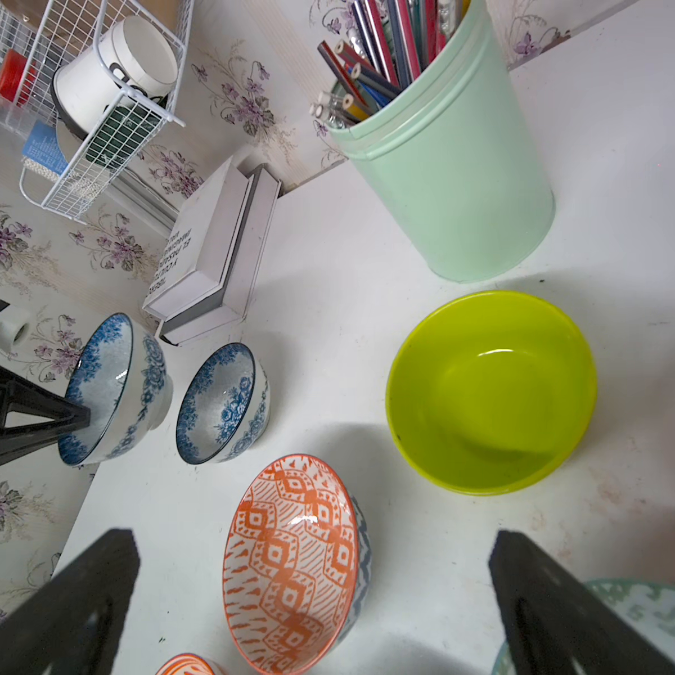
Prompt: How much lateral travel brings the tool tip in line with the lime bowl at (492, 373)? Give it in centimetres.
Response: right 11.9 cm

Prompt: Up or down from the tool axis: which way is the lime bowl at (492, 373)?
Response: down

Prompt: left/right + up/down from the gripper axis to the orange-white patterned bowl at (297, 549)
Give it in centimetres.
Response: left 0.8 cm, then down 17.2 cm

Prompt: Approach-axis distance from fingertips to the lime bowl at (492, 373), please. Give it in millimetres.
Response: about 148 mm

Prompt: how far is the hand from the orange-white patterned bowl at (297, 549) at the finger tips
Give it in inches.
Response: about 8.4 in

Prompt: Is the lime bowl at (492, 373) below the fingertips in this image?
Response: no

